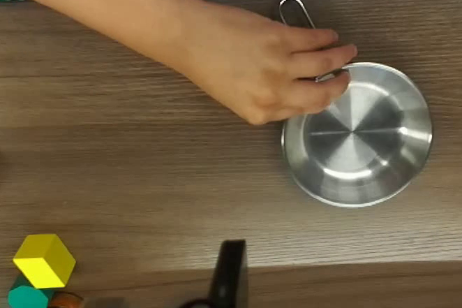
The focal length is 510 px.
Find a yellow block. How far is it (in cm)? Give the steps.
Location: (43, 258)
Edge pixels: (25, 237), (65, 284)
Size in pixels = √((65 − 25)² + (284 − 237)²) = 62 px
Physical size ≈ 6.0 cm
Distance = focal length × physical size / size in pixels = 510 × 6.0 / 62 = 49.4 cm
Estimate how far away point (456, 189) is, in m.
0.518
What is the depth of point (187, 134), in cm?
47.1
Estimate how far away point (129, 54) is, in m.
0.431
